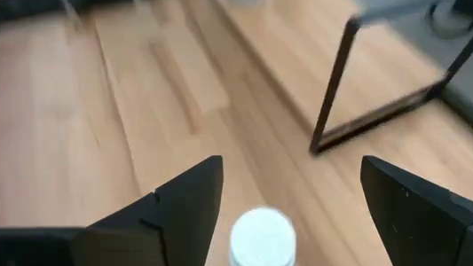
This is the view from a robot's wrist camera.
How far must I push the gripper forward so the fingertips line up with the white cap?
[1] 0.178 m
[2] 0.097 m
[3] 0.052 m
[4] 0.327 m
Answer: 3
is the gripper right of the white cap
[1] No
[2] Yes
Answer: 2
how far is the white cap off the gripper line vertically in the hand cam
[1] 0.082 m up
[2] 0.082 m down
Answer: 2
